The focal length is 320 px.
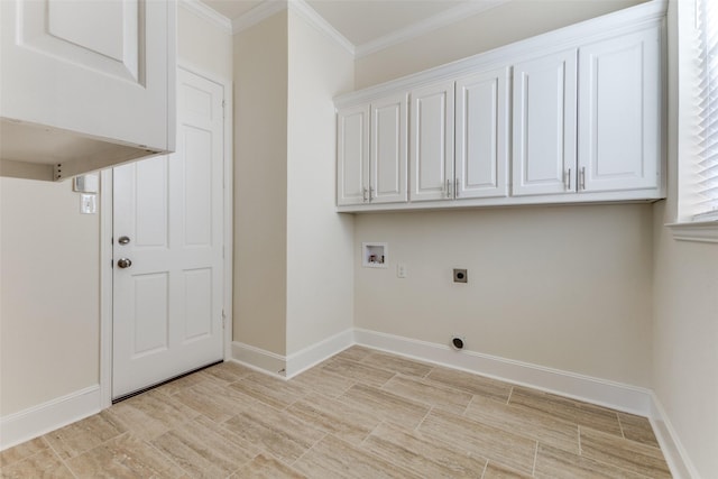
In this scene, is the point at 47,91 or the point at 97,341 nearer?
the point at 47,91

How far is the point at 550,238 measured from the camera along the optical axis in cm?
223

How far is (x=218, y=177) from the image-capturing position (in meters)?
2.69

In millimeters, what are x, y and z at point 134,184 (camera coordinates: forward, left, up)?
(2203, 1527, 373)

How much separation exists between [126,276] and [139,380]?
0.72 m

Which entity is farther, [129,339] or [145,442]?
[129,339]

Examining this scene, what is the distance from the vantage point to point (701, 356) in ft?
4.26

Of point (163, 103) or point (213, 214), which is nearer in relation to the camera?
point (163, 103)

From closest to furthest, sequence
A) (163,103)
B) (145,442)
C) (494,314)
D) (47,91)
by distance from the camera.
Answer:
(47,91), (163,103), (145,442), (494,314)

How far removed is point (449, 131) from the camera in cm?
231

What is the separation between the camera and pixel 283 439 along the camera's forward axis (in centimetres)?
175

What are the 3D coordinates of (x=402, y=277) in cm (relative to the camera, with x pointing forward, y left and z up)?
(287, -38, -34)

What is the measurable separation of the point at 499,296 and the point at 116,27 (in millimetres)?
2496

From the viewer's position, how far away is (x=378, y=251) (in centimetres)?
301

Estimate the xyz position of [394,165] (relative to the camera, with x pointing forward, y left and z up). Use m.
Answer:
(2.56, -0.28, 0.58)

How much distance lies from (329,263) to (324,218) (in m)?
0.40

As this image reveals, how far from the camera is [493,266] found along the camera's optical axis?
96.1 inches

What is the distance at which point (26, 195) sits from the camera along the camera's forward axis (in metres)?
1.74

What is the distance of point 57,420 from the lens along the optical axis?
1835 mm

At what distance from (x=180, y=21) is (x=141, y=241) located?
164 centimetres

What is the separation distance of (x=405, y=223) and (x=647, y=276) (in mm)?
1641

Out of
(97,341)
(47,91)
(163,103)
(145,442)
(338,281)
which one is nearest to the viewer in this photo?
(47,91)

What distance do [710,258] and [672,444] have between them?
962 mm
